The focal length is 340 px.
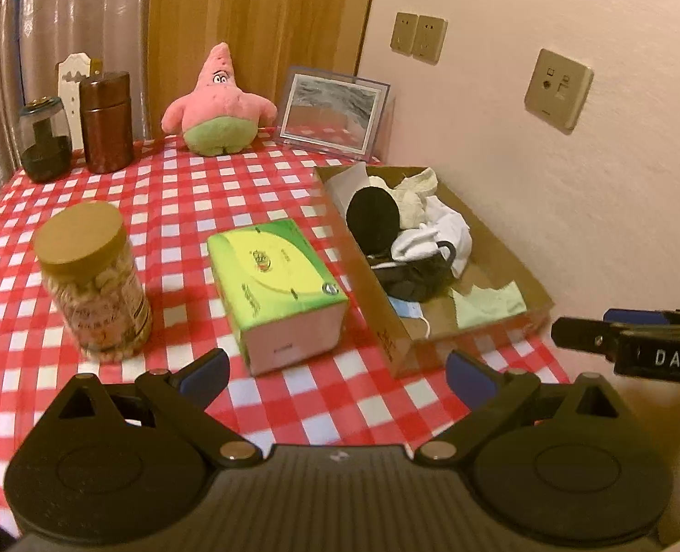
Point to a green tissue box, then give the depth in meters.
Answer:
(273, 281), 0.291 meters

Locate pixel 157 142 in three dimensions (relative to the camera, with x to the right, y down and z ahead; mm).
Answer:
(-415, -303, 658)

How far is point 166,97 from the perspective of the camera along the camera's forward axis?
2.056ft

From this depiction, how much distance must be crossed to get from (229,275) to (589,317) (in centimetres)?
40.3

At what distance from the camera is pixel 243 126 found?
2.016 ft

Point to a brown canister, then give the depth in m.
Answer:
(107, 120), 0.486 m

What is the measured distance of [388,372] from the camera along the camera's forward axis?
1.107ft

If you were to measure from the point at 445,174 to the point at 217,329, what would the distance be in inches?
17.33

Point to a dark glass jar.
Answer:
(44, 139)

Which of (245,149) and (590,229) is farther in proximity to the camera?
(245,149)

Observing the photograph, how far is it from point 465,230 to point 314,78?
0.455 m

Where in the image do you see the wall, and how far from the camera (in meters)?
(612, 155), 0.269 meters

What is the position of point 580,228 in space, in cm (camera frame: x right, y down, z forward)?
(28.5, -5.5, 33.0)

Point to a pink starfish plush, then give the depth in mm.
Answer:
[218, 112], 568 mm

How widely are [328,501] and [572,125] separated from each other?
1.422 feet

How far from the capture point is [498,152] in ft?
1.416

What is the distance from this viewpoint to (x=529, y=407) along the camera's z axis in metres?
0.079

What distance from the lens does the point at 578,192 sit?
0.325m

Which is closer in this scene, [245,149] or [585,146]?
[585,146]

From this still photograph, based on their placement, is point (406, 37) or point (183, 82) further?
point (183, 82)

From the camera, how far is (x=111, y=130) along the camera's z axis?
0.504 metres

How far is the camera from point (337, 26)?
656 mm
